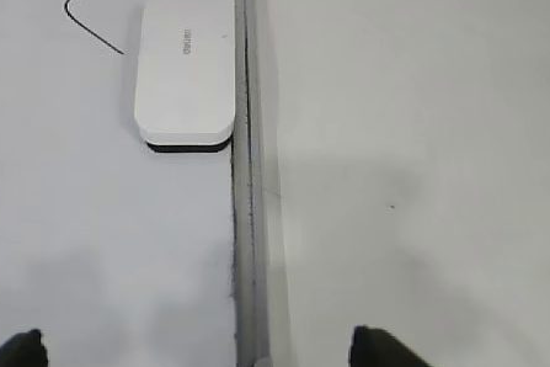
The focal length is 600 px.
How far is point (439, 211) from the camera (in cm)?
36.2
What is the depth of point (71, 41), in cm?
43.6
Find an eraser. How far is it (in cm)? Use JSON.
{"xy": [187, 67], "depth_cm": 38.5}
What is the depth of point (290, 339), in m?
0.32
